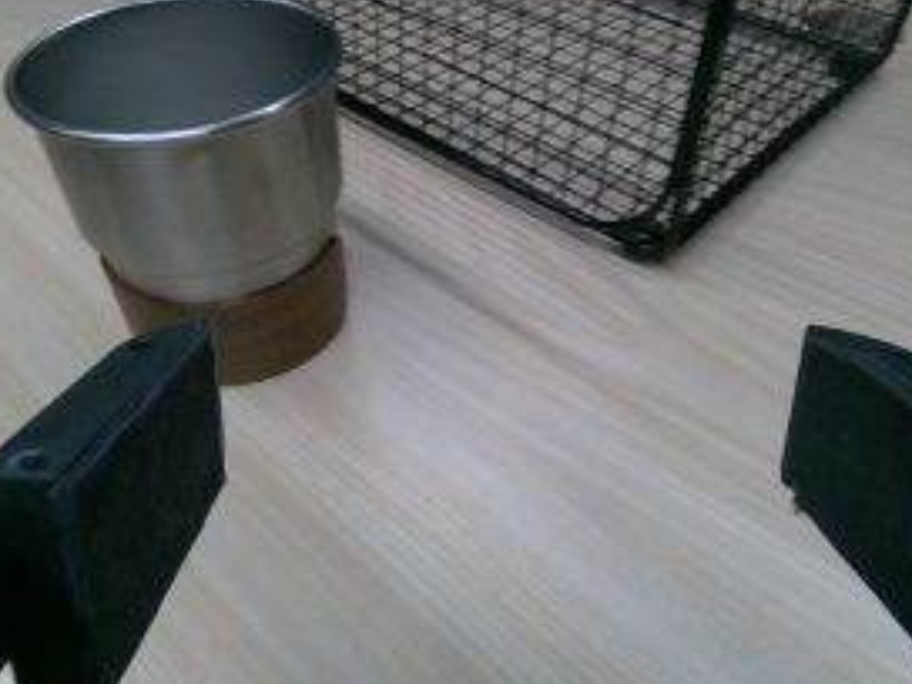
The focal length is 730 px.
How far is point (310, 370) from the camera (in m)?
0.216
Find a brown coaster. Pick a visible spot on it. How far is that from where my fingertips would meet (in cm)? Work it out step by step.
Where the fingertips would meet: pixel (489, 347), depth ≈ 11.2 cm
Brown coaster: pixel (259, 320), depth ≈ 19.8 cm
Forward = object depth - fingertip depth = 19.8 - 11.2 = 8.6 cm
Right of the fingertips ≈ -5.5 cm
Down from the fingertips ≈ -0.2 cm
Total distance = √(forward² + right² + down²) = √(8.6² + (-5.5)² + (-0.2)²) = 10.2 cm
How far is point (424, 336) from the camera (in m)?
0.226
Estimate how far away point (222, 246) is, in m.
0.177
